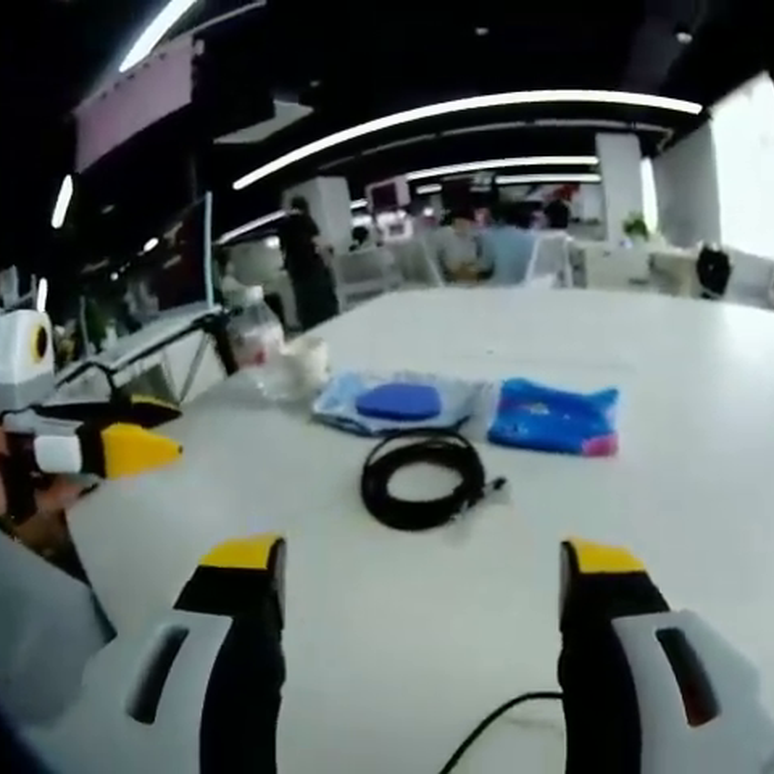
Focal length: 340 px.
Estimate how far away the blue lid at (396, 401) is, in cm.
43.1
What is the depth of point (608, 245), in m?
2.567
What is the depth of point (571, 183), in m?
4.306
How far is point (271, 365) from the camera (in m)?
0.466
